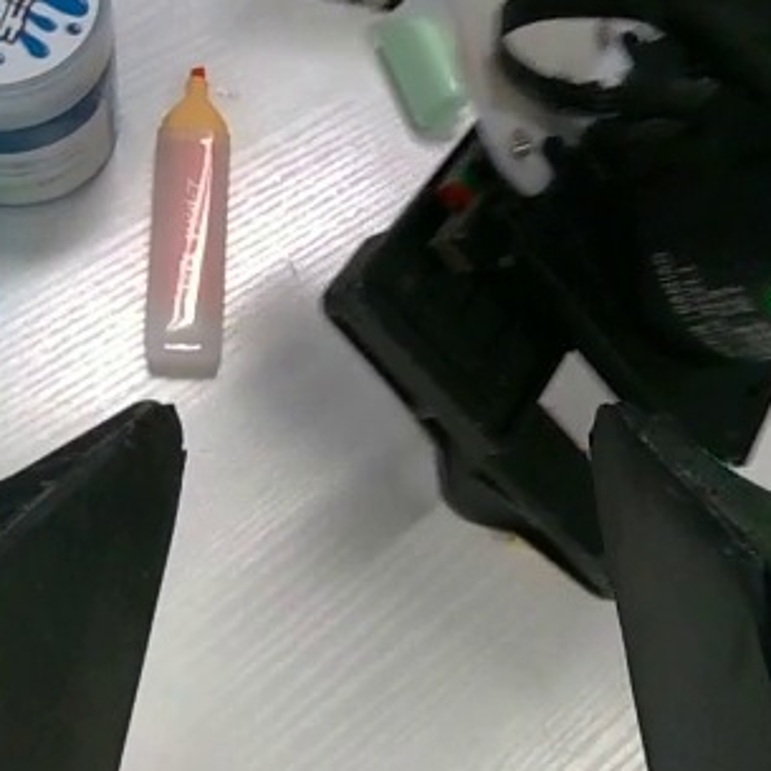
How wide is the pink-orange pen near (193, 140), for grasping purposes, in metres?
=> 0.023 metres
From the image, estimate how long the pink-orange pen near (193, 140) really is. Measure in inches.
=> 4.0 inches
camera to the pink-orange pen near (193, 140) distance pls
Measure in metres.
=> 0.317 metres
